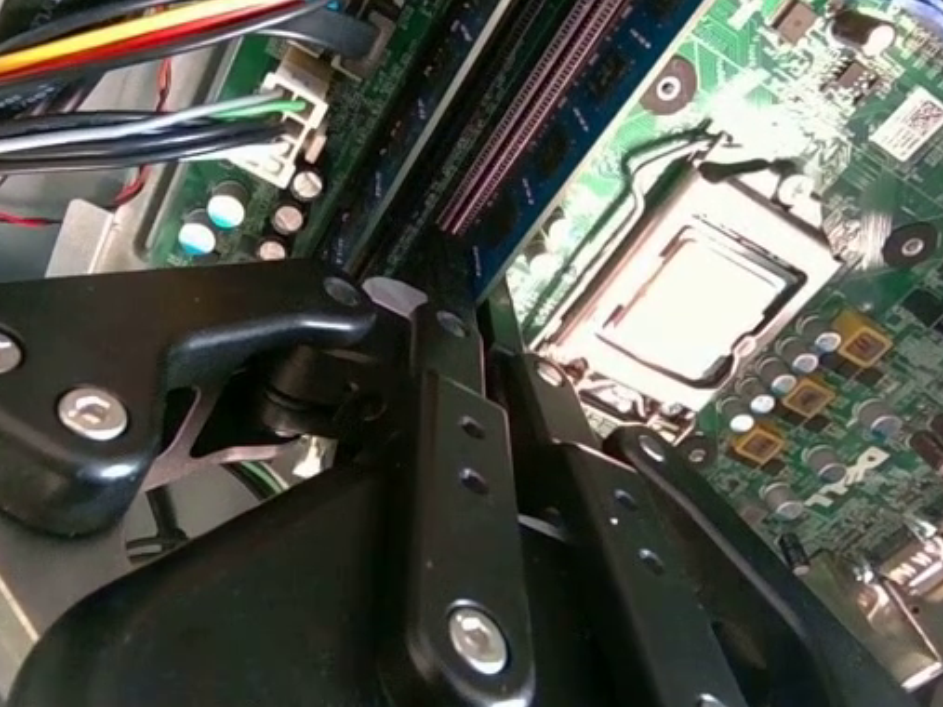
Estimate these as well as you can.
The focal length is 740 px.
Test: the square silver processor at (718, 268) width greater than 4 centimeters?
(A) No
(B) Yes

(B)

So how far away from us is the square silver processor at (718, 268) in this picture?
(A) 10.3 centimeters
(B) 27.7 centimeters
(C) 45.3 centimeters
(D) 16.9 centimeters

(D)

